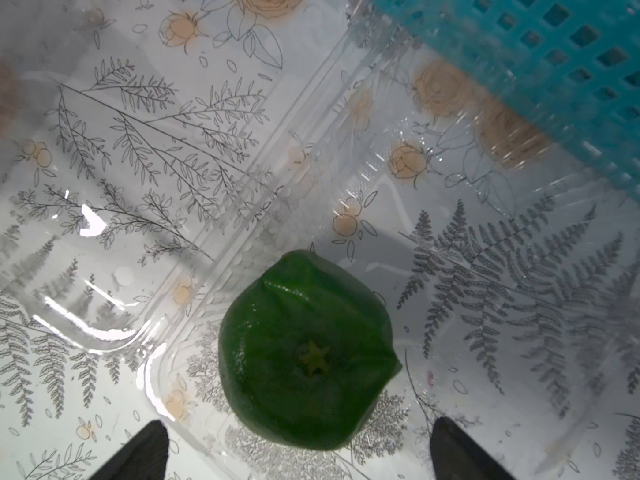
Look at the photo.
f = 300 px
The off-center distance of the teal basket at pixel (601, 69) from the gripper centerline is 11.8 centimetres to the right.
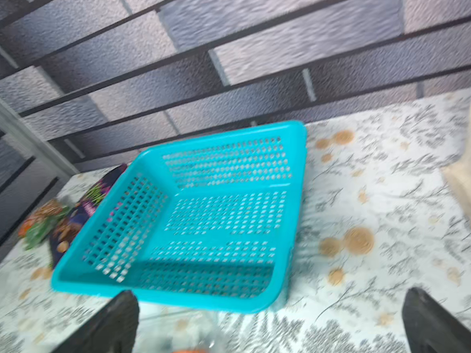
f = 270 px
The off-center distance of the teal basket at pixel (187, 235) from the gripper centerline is 14.6 centimetres to the left.
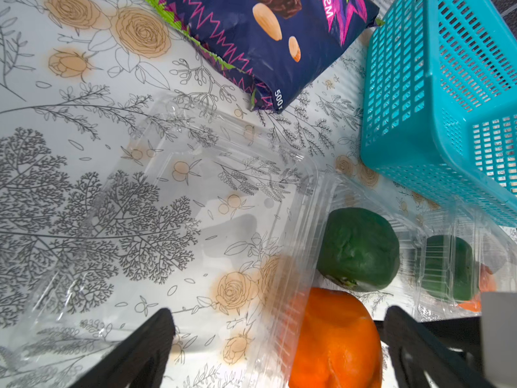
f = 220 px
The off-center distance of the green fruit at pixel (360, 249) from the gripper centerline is 6.4 centimetres to the right.
